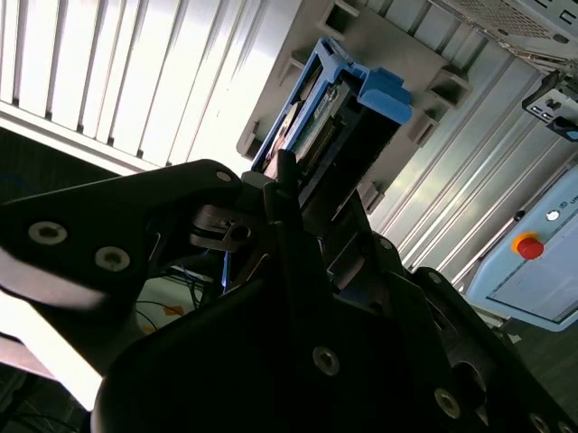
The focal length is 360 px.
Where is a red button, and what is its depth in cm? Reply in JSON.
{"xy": [530, 248], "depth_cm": 46.9}
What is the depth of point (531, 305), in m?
0.559
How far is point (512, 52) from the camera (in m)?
0.400
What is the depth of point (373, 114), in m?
0.124
